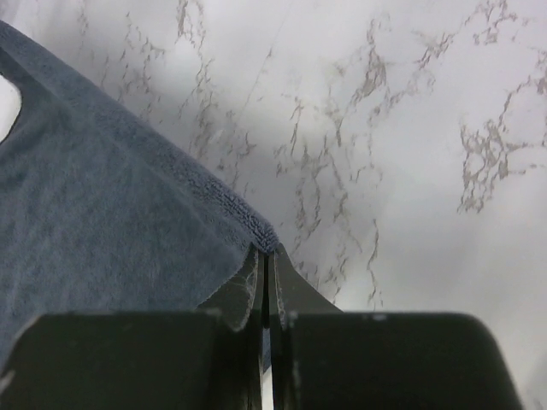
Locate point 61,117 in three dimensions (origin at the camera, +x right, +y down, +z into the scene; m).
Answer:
(-0.171, -0.072, 0.270)

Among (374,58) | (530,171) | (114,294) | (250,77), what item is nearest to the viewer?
(530,171)

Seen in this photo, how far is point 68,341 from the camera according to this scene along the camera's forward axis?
0.033 metres

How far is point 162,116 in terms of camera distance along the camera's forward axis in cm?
24.9

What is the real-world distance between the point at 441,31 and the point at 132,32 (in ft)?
0.734

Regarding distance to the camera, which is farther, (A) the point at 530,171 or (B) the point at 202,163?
(B) the point at 202,163

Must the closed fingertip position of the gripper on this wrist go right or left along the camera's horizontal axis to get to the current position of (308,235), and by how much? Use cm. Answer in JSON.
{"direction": "right", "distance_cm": 2.5}

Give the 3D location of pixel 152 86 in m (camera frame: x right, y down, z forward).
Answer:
(-0.091, -0.091, 0.253)

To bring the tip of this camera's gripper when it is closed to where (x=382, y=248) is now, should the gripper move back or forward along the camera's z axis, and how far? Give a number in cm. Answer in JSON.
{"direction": "forward", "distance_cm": 4.7}

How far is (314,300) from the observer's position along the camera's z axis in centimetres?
8.6

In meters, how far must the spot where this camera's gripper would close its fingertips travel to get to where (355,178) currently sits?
0.085

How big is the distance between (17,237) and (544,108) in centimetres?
38.7

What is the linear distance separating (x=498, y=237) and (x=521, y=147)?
50mm

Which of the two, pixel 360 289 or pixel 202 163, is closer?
pixel 360 289

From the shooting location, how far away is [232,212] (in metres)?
0.149

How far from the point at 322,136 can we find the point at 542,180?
12.1 cm

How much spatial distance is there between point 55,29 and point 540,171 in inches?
14.76

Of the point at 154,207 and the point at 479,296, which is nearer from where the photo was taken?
the point at 479,296

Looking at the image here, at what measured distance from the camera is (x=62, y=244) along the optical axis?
0.272 m

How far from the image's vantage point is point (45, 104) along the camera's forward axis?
27.4 cm

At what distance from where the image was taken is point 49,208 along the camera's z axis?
0.279 m

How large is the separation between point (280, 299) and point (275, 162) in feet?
0.468

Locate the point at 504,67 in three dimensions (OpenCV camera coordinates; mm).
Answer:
(129, -77, 184)

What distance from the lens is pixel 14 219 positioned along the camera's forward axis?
285mm

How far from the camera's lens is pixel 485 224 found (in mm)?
181

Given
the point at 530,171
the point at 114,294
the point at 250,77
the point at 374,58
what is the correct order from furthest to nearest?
the point at 114,294 > the point at 250,77 > the point at 374,58 > the point at 530,171

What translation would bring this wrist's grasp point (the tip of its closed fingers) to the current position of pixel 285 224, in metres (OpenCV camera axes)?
(0.011, -0.009, 0.066)
